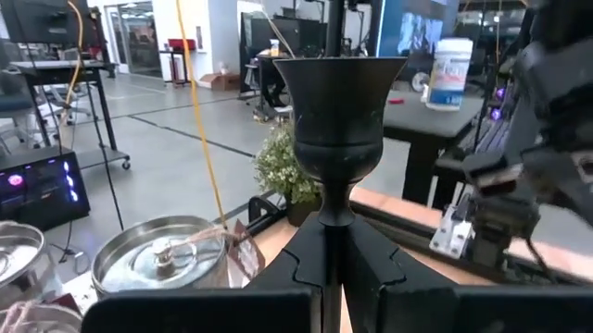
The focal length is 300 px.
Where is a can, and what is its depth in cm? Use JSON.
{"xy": [141, 262], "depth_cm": 17.0}
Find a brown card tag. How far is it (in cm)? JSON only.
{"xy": [246, 254], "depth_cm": 21.0}
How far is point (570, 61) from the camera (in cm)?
21.6
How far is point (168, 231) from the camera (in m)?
0.194
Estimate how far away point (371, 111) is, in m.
0.081
